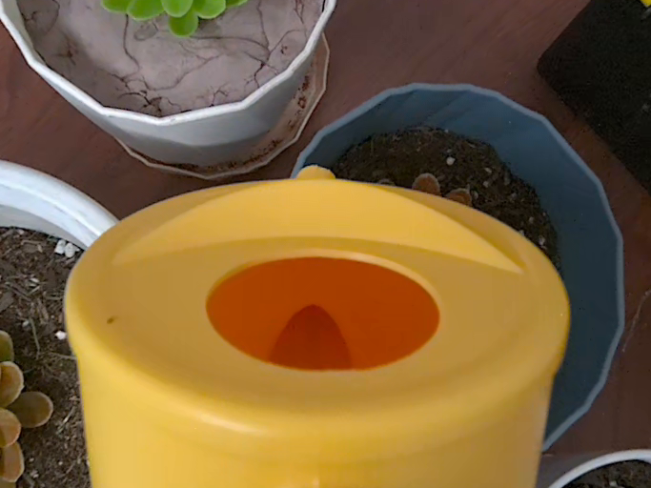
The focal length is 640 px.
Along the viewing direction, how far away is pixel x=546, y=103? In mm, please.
394 millimeters, roughly.

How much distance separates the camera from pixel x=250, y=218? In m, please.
Pixel x=250, y=218 sits about 0.13 meters away.

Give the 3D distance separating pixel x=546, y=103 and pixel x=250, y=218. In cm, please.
Estimated: 32 centimeters.

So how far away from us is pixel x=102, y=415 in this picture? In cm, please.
I'd say 9 centimeters.

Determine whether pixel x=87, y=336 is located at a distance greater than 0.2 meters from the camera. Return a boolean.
false

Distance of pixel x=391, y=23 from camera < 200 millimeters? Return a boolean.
false

